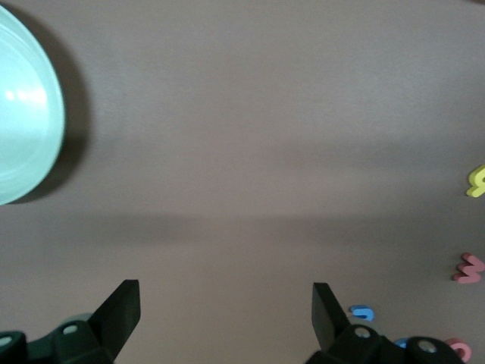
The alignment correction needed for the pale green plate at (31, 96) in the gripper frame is 0.199 m to the left and 0.138 m up.
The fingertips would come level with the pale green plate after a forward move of 0.133 m.
